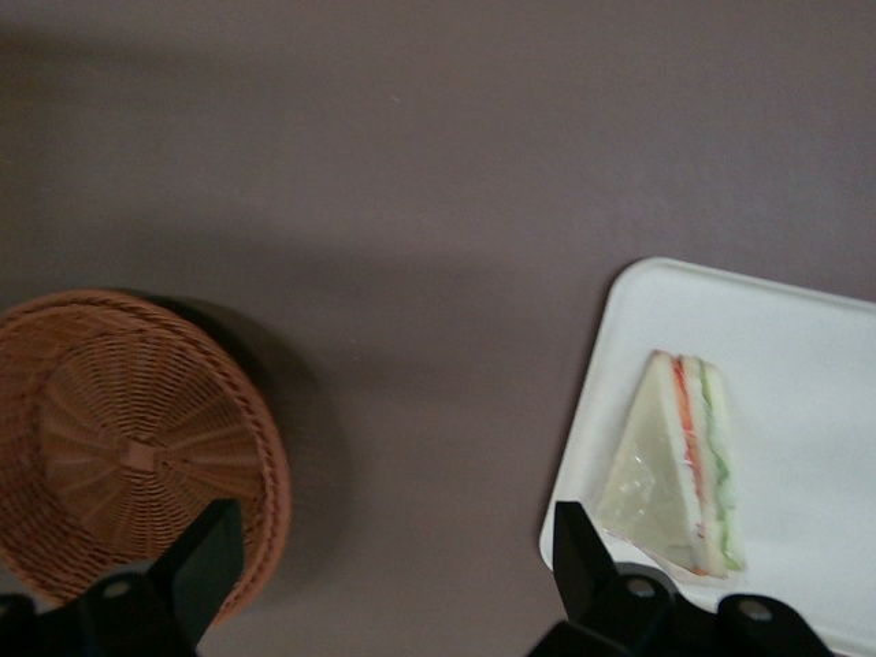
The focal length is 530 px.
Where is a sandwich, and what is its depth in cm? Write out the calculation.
Position in the image: (678, 464)
Opposite edges: (649, 360), (673, 568)
Size in pixels = √((673 − 649)² + (568 − 360)²) = 209 px
Actual size ≈ 14.7 cm
Depth = focal length × actual size / size in pixels = 530 × 14.7 / 209 = 37.3 cm
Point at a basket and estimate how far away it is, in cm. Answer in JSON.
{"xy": [122, 440], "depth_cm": 45.0}
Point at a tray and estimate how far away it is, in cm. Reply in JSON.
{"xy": [808, 356], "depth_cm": 38.0}
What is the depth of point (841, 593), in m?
0.41
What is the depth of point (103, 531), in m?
0.48
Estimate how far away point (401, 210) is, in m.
0.40
